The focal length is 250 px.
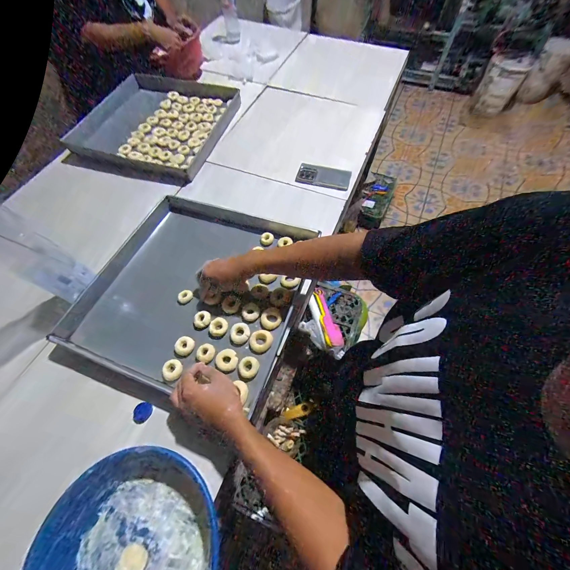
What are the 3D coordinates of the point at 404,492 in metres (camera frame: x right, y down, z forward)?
(0.109, 0.189, 0.231)

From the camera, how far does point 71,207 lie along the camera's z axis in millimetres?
836

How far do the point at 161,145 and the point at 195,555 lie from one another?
3.533 ft

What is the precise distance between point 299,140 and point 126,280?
1.117 metres

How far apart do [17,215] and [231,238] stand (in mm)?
674

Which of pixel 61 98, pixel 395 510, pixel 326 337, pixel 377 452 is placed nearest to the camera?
pixel 395 510

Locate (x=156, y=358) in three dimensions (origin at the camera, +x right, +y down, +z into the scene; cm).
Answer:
(-36.4, 20.8, 71.9)

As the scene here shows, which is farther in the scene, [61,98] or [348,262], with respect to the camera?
[61,98]

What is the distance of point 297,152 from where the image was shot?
4.669ft

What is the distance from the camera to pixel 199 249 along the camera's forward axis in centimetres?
74.5

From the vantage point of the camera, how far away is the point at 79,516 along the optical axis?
406 millimetres

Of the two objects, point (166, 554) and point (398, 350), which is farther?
point (166, 554)

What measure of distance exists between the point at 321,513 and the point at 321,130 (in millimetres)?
1438

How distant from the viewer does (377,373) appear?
349mm

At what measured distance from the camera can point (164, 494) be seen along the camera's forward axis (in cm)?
43.8

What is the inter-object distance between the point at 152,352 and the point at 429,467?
27.89 inches

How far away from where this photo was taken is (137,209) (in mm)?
839

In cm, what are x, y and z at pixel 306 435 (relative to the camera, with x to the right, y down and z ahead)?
(5.1, 36.8, 62.1)

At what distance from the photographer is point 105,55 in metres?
0.921

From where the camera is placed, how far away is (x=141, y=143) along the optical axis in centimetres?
89.3

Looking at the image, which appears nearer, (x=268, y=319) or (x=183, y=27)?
(x=268, y=319)

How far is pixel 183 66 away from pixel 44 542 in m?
1.388

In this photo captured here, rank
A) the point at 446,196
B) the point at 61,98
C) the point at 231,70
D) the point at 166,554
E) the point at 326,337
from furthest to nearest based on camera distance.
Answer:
the point at 446,196 > the point at 231,70 > the point at 61,98 > the point at 326,337 > the point at 166,554
